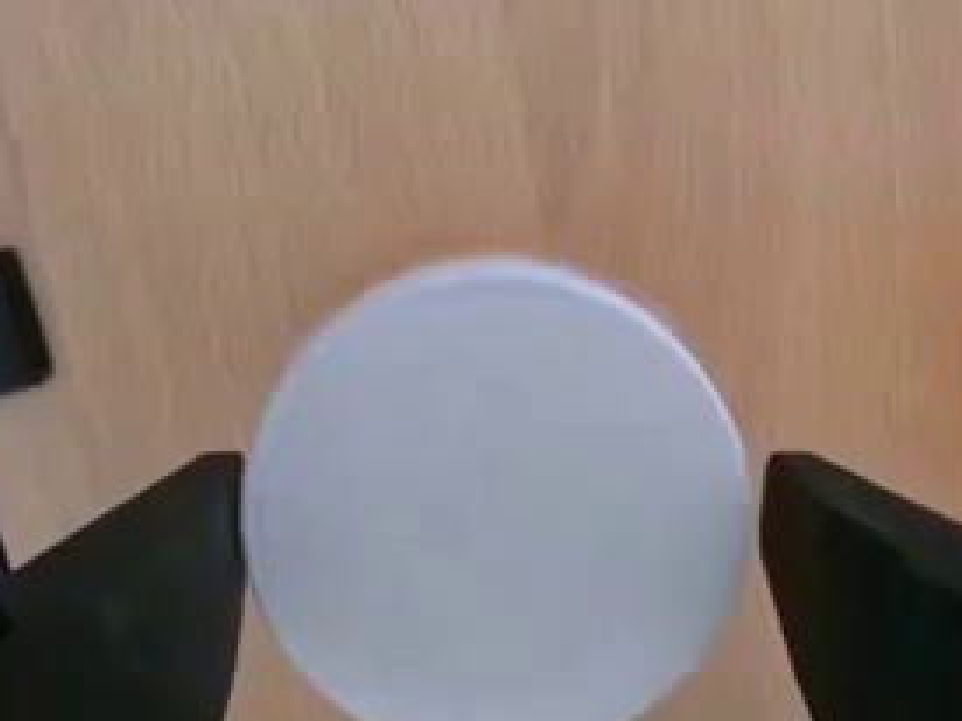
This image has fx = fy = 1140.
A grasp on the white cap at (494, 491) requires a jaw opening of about 0.042 metres.
